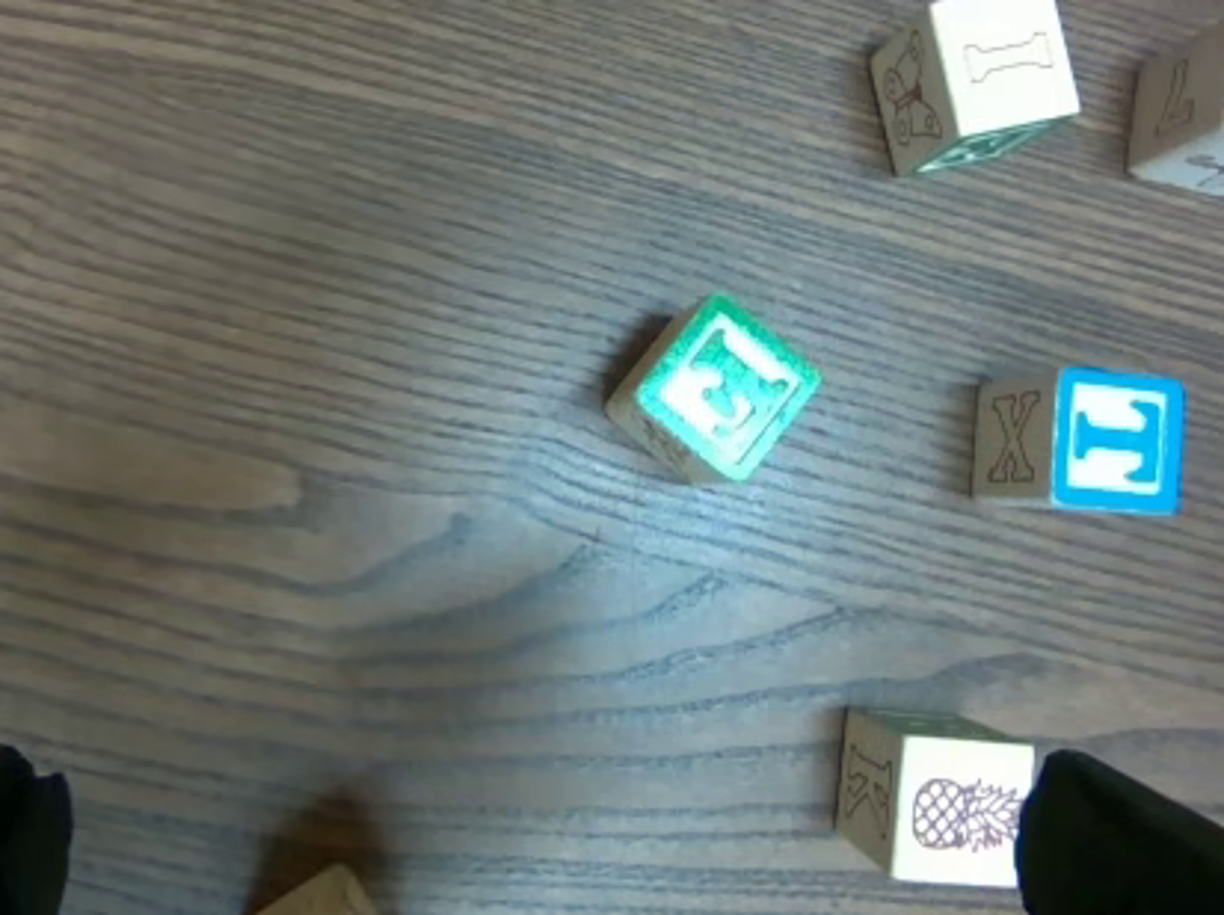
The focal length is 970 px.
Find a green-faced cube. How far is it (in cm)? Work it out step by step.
Position in the image: (721, 386)
Edges: (653, 344), (775, 443)
Apparent size = √((775 - 653)² + (443 - 344)²) = 157 px
Real size ≈ 3.3 cm
Depth = focal length × real size / apparent size = 970 × 3.3 / 157 = 20.4 cm
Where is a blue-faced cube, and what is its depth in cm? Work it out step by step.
Position in the image: (1077, 427)
Edges: (1074, 508), (1084, 370)
Apparent size = √((1084 - 1074)² + (508 - 370)²) = 138 px
Real size ≈ 3.1 cm
Depth = focal length × real size / apparent size = 970 × 3.1 / 138 = 21.8 cm
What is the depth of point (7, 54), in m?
0.22
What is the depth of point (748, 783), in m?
0.23
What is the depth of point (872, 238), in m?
0.24
